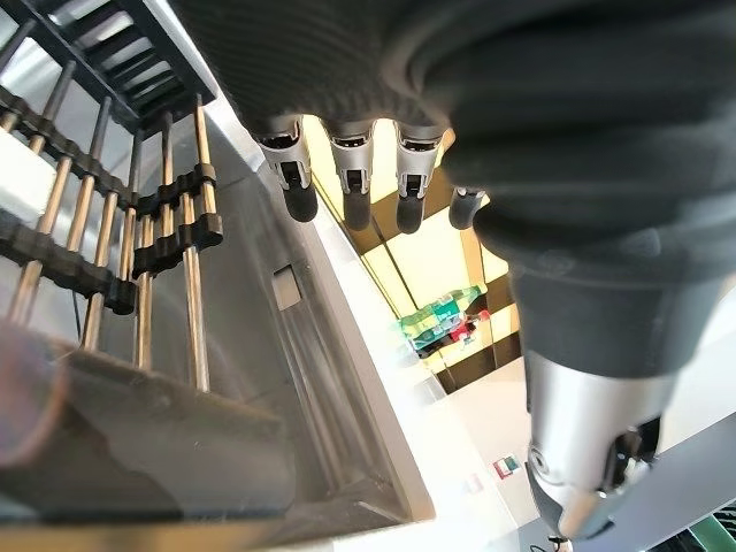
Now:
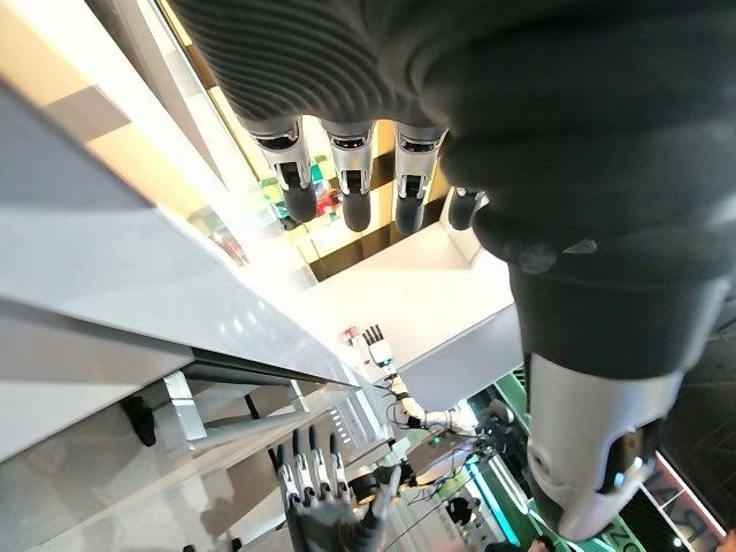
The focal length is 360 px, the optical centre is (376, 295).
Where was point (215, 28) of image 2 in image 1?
on the gripper
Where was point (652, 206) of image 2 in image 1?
on the gripper
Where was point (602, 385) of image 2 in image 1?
on the gripper
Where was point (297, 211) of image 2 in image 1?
on the gripper
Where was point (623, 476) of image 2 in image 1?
on the gripper
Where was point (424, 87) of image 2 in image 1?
on the gripper
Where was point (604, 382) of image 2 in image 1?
on the gripper
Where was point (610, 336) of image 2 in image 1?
on the gripper
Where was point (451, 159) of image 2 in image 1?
on the gripper
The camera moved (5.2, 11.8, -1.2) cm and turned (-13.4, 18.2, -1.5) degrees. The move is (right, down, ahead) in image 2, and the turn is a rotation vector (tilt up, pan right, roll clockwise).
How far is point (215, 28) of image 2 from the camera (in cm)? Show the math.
Match in image 1: it moves with the camera, so can't triangulate
Depth by eye ≈ 6.5 cm
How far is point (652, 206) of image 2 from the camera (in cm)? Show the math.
Match in image 1: it moves with the camera, so can't triangulate
Depth by eye ≈ 5.4 cm
